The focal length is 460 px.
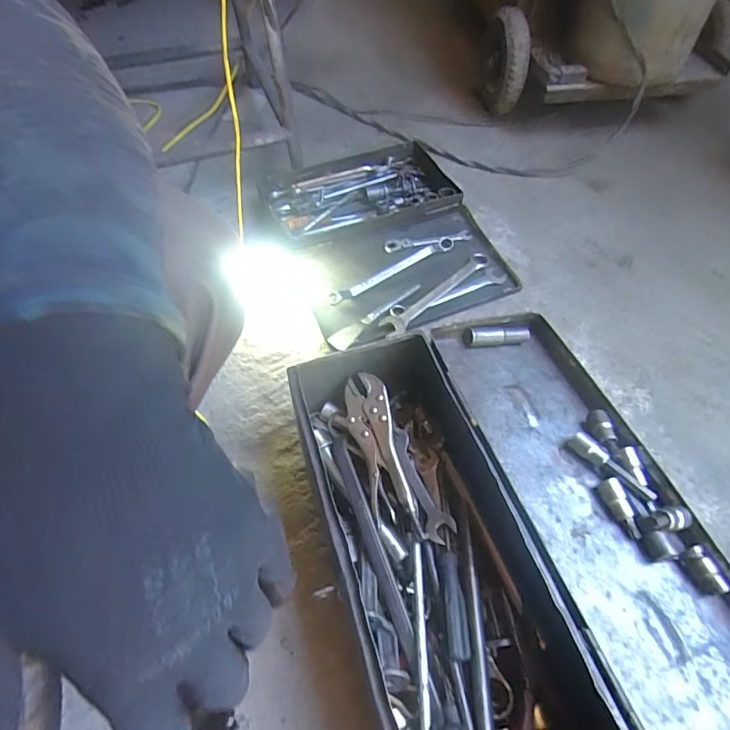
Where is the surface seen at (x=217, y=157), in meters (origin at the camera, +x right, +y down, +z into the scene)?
(-0.274, -0.386, 0.856)

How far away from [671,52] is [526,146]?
26.5 cm

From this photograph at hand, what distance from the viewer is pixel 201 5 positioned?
0.953 metres

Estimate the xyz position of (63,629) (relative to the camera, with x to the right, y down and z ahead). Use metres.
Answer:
(-0.095, 0.084, 0.145)

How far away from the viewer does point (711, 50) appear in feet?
2.900

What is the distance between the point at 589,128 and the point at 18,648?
1083 mm

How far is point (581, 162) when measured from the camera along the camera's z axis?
0.887 meters

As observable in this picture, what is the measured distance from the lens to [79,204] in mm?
177

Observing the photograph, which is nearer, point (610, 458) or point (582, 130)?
point (610, 458)

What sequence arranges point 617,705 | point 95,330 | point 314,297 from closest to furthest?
1. point 95,330
2. point 617,705
3. point 314,297

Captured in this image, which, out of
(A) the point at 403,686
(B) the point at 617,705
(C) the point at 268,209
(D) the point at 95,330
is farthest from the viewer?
(C) the point at 268,209

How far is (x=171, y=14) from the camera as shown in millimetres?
1042

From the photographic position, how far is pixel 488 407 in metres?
0.494

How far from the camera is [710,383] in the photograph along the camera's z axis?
632 mm

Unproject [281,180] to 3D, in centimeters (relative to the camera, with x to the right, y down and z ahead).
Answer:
(-16.0, -35.5, 88.3)

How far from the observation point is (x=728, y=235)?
0.796 meters

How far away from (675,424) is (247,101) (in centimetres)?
130.4

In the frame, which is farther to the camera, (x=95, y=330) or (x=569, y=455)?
(x=569, y=455)

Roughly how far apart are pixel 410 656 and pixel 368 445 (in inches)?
7.79

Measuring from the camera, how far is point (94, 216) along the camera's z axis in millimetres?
178

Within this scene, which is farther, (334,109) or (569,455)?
(334,109)

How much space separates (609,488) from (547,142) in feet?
2.534

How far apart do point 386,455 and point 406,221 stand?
18.82 inches
